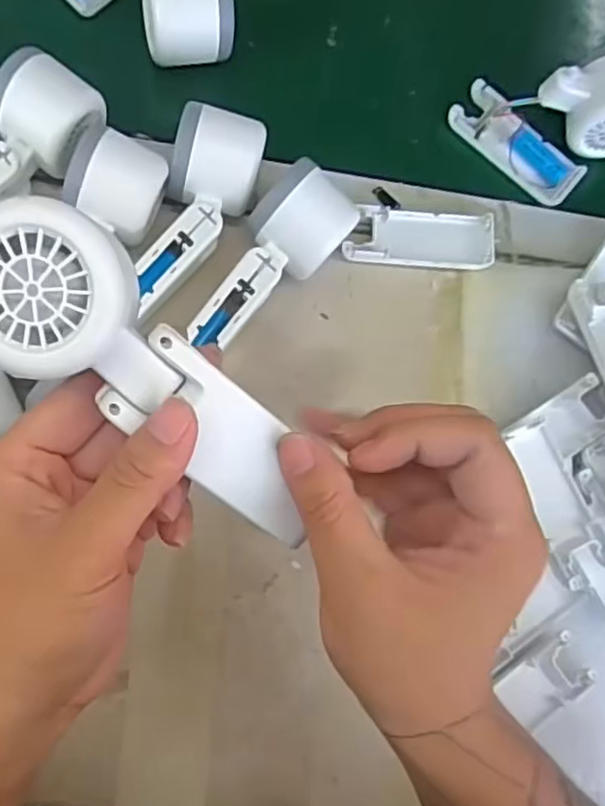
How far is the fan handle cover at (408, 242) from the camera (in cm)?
45.1
